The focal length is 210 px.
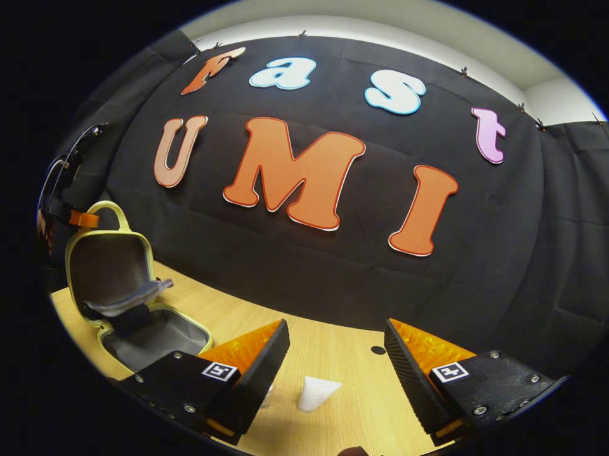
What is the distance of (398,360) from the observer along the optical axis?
0.087 m

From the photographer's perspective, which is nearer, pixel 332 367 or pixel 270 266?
pixel 332 367

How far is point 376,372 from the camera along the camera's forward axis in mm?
402

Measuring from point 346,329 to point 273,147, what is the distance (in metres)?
0.714

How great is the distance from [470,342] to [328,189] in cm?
96.9

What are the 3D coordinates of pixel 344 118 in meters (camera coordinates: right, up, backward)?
(0.103, 0.363, -0.500)

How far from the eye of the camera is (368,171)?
51.7 cm

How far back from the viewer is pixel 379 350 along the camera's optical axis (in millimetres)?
516

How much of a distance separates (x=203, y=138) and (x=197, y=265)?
1.640 ft

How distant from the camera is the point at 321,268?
1.946ft

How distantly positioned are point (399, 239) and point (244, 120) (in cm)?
63.1

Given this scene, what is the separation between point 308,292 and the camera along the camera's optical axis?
62.0 cm

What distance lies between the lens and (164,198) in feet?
2.047

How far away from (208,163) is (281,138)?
0.832ft

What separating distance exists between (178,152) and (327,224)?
59.8cm

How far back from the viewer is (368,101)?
480mm

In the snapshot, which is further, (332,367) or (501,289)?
(501,289)

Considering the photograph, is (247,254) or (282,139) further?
(247,254)

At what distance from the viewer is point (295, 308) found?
0.645 meters

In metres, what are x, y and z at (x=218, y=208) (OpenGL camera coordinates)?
(-0.273, 0.072, -0.599)

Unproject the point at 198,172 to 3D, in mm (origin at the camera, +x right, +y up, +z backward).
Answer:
(-357, 206, -584)
